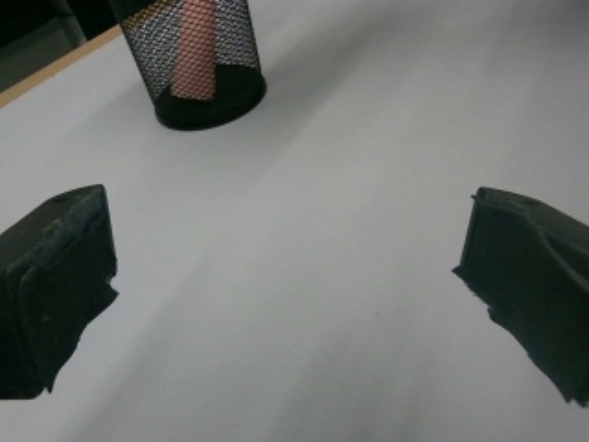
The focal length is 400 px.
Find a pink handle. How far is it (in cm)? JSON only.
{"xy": [194, 46], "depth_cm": 24.6}
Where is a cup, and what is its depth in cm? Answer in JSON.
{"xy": [225, 87], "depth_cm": 26.8}
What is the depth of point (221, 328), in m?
0.158
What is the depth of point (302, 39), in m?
0.338
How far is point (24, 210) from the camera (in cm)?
24.2
